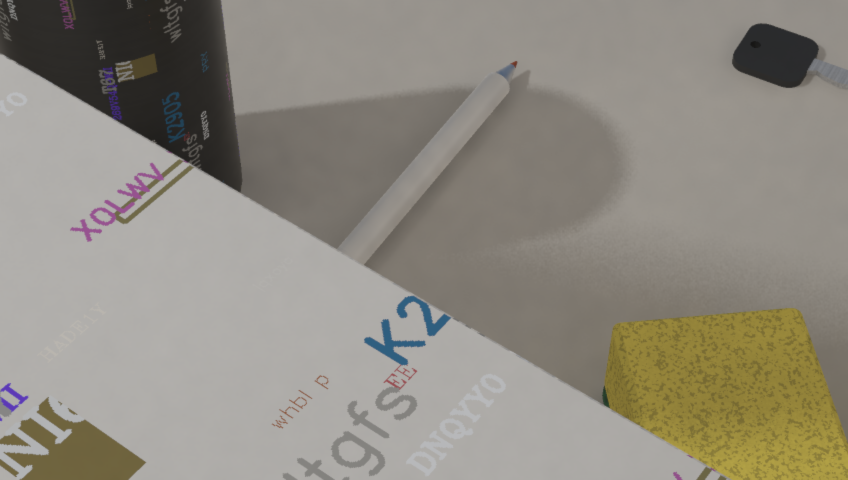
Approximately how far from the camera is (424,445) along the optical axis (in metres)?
0.213

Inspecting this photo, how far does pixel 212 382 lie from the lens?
22.0 centimetres

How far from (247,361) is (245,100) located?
1.153ft

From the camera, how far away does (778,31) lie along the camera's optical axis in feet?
1.925

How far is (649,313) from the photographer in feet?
1.636

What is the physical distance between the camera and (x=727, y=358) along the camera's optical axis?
1.447 feet

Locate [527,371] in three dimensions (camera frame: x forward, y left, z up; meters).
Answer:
(0.222, -0.015, -0.019)

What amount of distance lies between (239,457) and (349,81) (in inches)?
14.61

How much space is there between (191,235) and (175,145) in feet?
0.790

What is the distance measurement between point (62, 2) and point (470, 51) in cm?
19.8

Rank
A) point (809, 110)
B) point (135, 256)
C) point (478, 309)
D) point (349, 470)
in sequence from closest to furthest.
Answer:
point (349, 470), point (135, 256), point (478, 309), point (809, 110)

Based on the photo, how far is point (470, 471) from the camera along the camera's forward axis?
21.0 centimetres

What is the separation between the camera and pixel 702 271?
1.676ft

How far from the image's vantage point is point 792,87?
1.872ft

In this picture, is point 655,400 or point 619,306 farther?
point 619,306

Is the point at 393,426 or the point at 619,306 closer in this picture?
the point at 393,426

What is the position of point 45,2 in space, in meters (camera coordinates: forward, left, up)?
(0.425, 0.105, 0.066)

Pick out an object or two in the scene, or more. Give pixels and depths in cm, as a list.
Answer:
- key (783, 58): 57.7 cm
